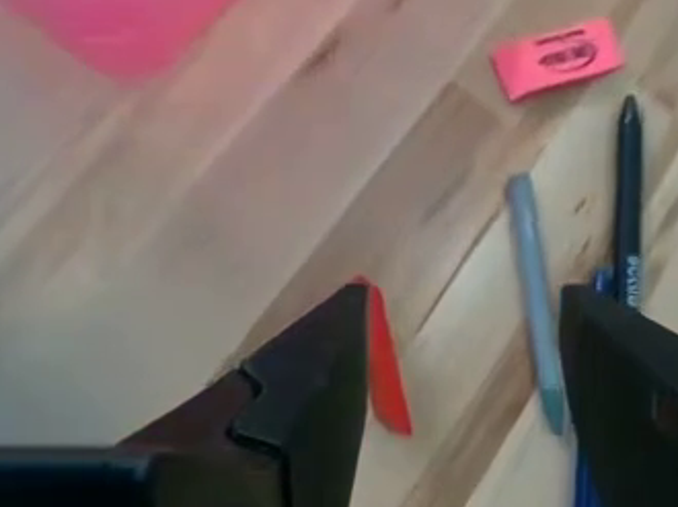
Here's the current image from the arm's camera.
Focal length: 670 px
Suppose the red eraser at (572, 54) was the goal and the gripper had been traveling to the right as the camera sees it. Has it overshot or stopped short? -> Stopped short.
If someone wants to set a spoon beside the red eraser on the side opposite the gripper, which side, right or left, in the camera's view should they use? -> Right.
